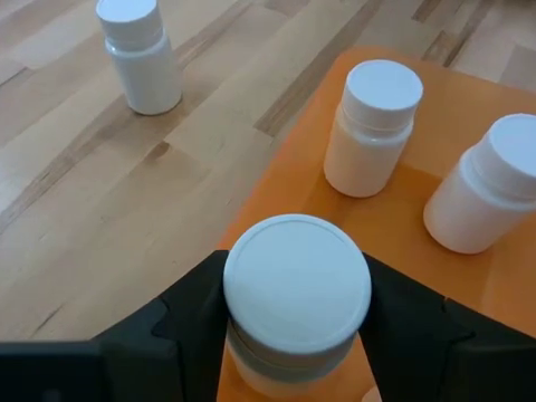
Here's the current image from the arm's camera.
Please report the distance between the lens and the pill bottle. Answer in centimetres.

8.4cm

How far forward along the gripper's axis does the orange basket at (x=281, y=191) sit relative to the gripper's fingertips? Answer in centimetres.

11.9cm

